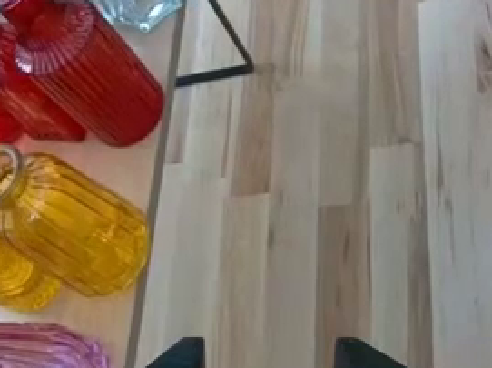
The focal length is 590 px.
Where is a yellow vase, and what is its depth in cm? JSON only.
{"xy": [68, 222], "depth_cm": 31.2}
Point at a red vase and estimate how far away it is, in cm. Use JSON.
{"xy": [77, 57], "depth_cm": 34.0}
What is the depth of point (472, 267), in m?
0.435
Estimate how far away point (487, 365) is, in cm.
40.9
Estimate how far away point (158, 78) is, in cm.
42.3
